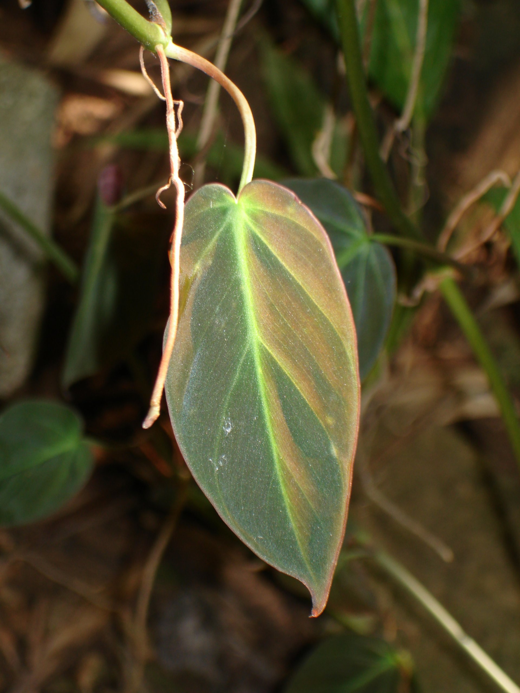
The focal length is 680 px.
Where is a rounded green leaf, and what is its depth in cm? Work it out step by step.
Location: (266, 378)
Edge pixels: (242, 190), (315, 613)
Apparent size = √((315 − 242)² + (613 − 190)²) = 429 px
True size ≈ 7.3 cm
Distance = focal length × true size ÷ apparent size = 680 × 7.3 ÷ 429 = 11.6 cm
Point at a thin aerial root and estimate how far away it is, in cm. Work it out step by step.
Location: (176, 234)
Edge pixels: (148, 427), (162, 48)
Apparent size = √((162 − 148)² + (427 − 48)²) = 379 px
True size ≈ 5.9 cm
Distance = focal length × true size ÷ apparent size = 680 × 5.9 ÷ 379 = 10.6 cm
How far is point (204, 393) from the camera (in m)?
0.114
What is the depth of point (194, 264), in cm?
11.5
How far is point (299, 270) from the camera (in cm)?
11.7
